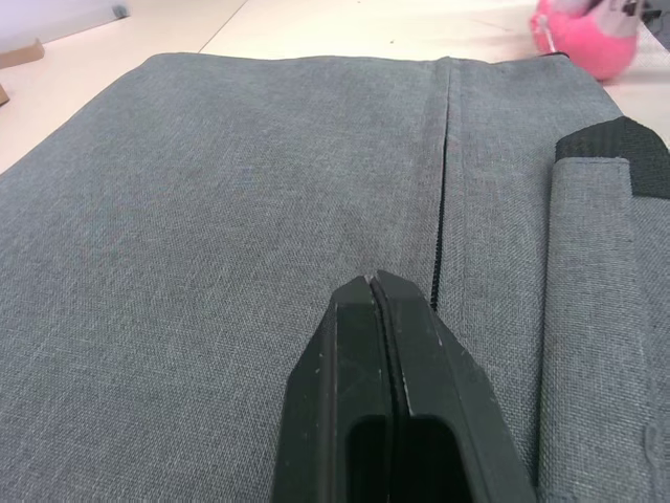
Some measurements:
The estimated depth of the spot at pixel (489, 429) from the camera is 57 mm.
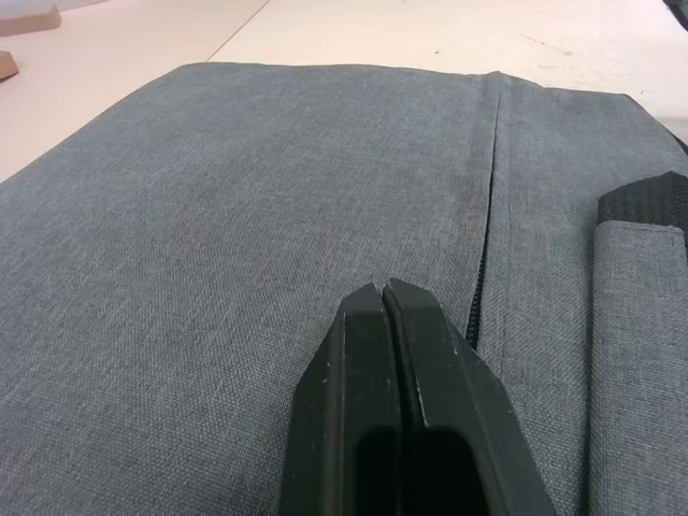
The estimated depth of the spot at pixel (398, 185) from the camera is 134 mm.
